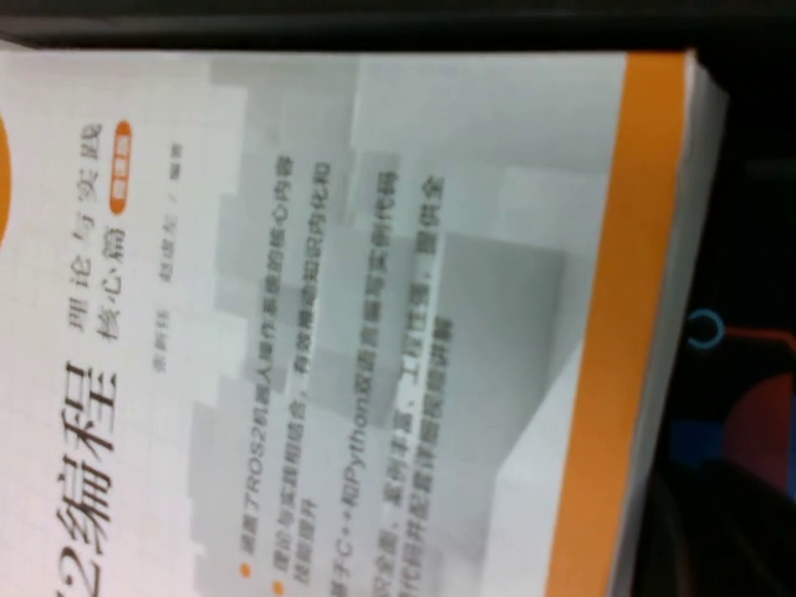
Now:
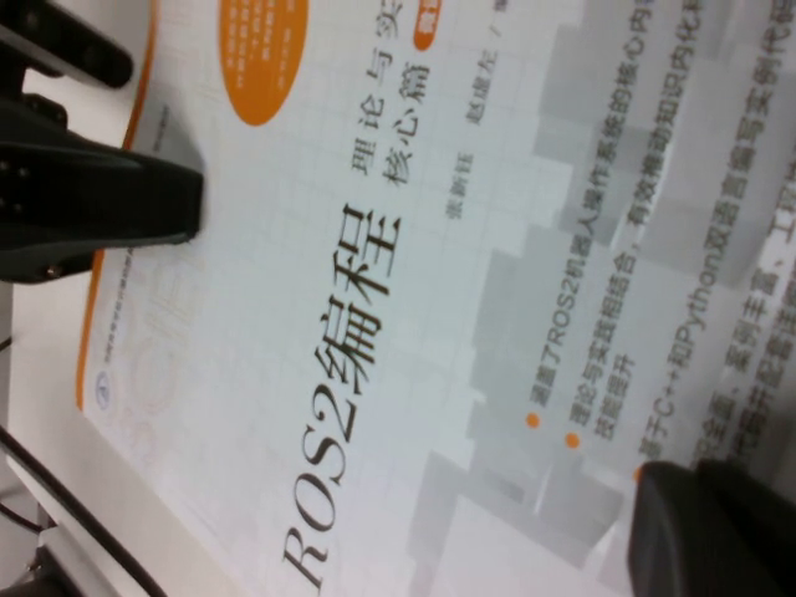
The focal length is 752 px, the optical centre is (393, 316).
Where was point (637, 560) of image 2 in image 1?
on the gripper
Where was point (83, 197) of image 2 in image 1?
out of view
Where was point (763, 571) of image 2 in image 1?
on the gripper
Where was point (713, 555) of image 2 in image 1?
on the gripper
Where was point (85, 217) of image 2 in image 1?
out of view
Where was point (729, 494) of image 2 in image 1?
on the gripper
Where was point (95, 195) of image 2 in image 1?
out of view
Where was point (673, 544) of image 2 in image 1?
on the gripper
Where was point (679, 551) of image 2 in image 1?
on the gripper
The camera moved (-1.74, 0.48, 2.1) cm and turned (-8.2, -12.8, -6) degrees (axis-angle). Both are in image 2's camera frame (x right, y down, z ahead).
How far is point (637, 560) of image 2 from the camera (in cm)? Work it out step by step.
Match in image 1: it moves with the camera, so can't triangulate
Depth by eye ≈ 11.7 cm
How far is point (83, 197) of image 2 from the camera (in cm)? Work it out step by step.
Match in image 1: out of view, so can't triangulate
Depth by eye ≈ 22.2 cm
